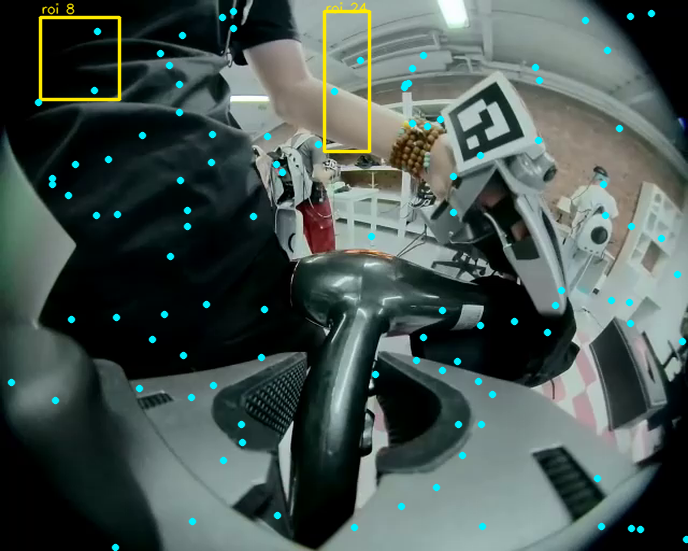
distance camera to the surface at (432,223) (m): 0.17
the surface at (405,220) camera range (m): 2.16
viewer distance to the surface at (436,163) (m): 0.13
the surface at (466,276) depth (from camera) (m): 1.46
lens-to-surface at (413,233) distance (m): 2.23
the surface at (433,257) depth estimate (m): 1.84
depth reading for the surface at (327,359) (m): 0.10
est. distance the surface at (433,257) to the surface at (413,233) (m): 0.55
